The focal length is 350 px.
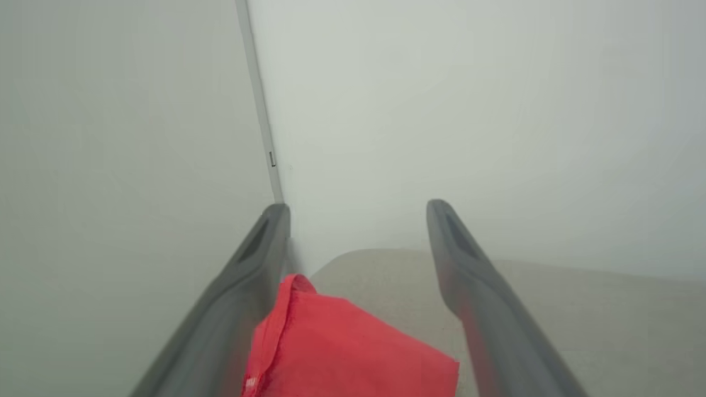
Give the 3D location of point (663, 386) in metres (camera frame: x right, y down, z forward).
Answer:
(0.259, 0.158, 0.266)

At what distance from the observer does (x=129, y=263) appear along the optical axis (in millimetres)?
554

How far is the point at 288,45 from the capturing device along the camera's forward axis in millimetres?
716

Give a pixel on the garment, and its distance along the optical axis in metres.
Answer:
[347, 365], 0.281 metres

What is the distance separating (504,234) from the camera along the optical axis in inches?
25.80

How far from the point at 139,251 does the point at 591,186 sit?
29.66 inches

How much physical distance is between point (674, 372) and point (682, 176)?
37.5cm

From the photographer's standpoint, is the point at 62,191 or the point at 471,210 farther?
the point at 471,210

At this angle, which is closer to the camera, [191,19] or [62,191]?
[62,191]

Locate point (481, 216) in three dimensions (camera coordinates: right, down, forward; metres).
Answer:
(0.251, 0.035, 0.663)

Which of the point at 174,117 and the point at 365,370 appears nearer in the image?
the point at 365,370

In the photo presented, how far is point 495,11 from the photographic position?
0.535 metres

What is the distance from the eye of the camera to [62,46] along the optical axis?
0.450 metres

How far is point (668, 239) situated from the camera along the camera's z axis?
53.4 centimetres

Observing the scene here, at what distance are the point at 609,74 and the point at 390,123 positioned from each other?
1.225 ft

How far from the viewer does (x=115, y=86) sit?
514 millimetres

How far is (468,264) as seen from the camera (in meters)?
0.077

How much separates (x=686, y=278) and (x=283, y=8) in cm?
89.1
